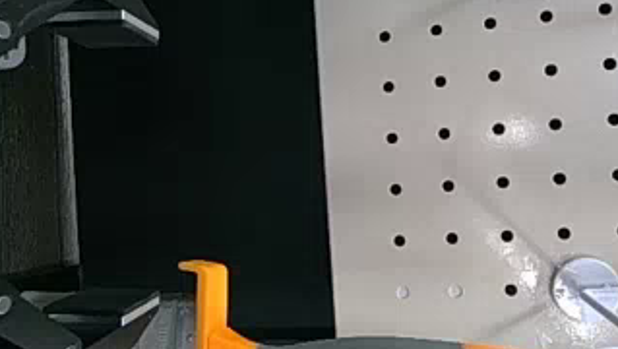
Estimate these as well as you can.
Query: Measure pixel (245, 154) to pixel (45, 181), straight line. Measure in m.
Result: roughly 0.190 meters
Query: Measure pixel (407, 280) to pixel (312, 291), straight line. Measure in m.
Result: roughly 0.070 meters
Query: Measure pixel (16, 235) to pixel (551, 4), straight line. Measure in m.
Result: roughly 0.409 meters
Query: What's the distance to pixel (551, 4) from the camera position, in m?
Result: roughly 0.213 meters
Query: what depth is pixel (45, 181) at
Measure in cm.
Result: roughly 36.4 centimeters
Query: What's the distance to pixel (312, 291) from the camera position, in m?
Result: roughly 0.279 meters
